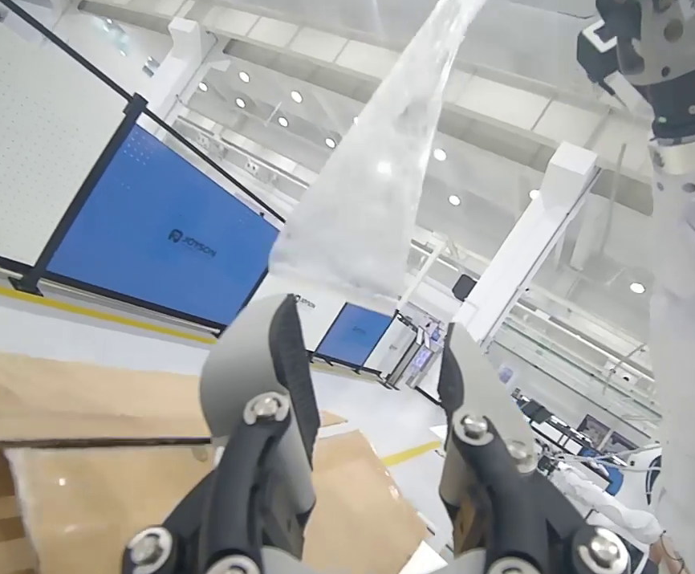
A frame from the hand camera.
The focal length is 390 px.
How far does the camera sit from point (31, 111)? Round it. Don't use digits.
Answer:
One hundred seventy-eight centimetres
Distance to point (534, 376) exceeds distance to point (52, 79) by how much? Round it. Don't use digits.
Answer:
Four hundred twenty-seven centimetres
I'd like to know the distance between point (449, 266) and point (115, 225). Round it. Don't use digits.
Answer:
Five hundred one centimetres
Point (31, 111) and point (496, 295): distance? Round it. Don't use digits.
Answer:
Four hundred eighty-one centimetres
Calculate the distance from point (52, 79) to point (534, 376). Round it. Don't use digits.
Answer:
Six hundred fifty-nine centimetres
